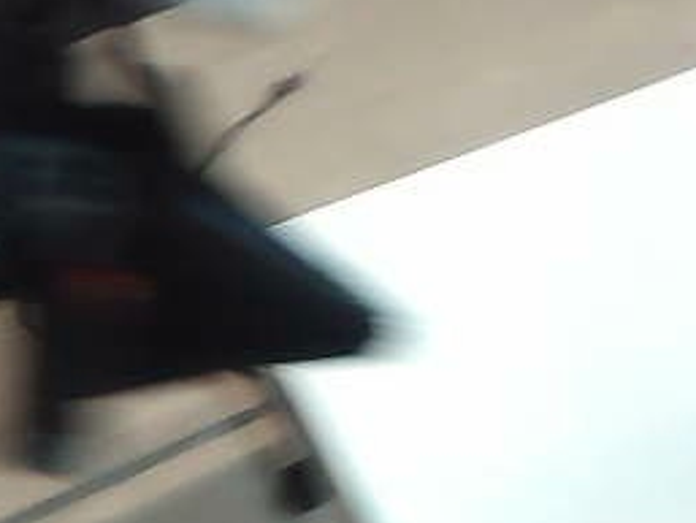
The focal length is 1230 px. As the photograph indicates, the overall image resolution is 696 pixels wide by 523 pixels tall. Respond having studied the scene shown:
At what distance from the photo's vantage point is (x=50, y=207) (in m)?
0.264

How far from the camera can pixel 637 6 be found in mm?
2369

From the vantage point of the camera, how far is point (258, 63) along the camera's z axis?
2507mm

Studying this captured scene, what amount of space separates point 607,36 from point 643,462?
1916 millimetres

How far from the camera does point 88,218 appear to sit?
0.267m

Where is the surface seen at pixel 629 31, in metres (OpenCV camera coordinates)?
(0.527, -0.431, 2.310)

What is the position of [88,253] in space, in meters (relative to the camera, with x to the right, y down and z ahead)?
(-0.055, -0.001, 0.271)

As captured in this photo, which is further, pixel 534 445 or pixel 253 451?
pixel 253 451

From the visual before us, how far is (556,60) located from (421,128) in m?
0.299

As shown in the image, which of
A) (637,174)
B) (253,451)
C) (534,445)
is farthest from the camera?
(253,451)

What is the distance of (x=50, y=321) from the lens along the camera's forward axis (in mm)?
275

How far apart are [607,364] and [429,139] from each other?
64.18 inches

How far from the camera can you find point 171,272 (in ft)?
0.949

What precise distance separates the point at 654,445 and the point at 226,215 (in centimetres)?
27.2

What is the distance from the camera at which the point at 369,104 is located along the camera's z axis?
7.542 feet

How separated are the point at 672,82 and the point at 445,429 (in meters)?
0.296

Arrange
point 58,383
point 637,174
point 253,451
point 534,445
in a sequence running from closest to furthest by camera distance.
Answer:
point 58,383
point 534,445
point 637,174
point 253,451

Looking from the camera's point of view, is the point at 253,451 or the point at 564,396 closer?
the point at 564,396

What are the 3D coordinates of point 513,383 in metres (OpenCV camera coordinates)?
(0.074, 0.055, 0.550)

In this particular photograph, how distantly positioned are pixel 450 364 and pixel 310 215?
0.159m

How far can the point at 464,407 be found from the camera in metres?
0.544

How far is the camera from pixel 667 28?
2288mm
